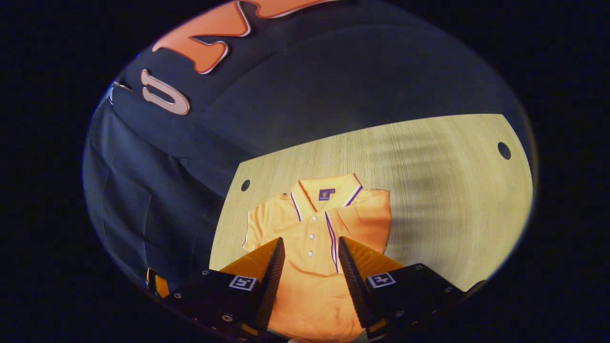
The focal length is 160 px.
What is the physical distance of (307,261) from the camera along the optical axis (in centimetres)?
26.0

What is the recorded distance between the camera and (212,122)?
0.381 m

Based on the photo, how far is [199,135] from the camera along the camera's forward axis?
469 millimetres

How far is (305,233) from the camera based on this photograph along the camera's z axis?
0.295 m

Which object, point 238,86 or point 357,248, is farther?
point 238,86

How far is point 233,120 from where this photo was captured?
1.197ft

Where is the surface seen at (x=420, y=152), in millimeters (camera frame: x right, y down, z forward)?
(230, -53, 241)

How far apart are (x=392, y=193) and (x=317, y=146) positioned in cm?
24.9

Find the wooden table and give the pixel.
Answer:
[452,190]

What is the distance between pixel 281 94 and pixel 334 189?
248mm

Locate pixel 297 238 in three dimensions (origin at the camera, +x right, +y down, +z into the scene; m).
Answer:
(-0.018, 0.151, 0.298)

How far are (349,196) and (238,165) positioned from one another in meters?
0.572

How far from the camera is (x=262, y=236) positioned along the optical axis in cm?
34.4

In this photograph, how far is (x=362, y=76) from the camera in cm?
19.0

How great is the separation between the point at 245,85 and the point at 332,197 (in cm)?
31.8

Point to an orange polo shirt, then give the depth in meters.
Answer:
[312, 224], 0.296 meters

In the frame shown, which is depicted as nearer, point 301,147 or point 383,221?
point 383,221

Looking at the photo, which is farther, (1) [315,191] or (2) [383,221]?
(1) [315,191]

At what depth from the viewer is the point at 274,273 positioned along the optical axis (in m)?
0.086
